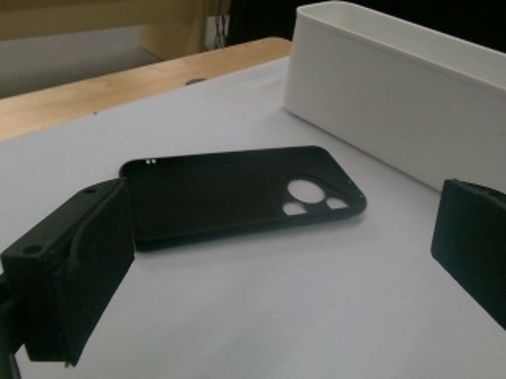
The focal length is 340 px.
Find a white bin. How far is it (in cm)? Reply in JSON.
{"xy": [464, 114], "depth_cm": 24.2}
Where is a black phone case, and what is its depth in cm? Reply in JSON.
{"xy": [207, 196], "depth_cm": 24.0}
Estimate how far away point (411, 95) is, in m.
0.259
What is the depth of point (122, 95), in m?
0.369
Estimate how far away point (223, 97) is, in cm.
35.7
